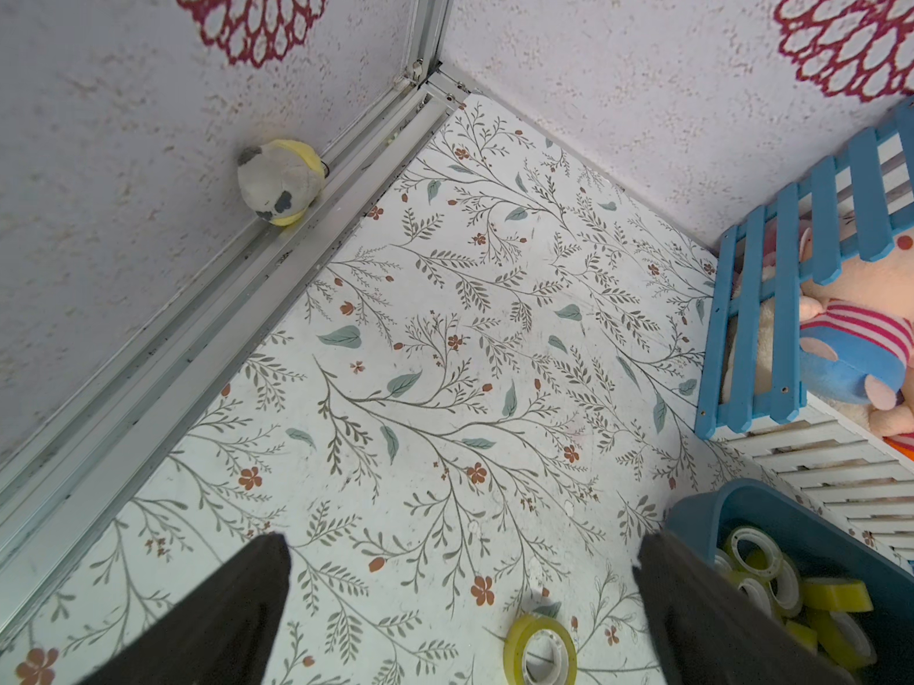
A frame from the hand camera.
Up or down in image to aim the gripper at the loose roll near <542, 648>:
down
the loose roll near <542, 648> side-to-side offset from the gripper axis:
1.9 in right
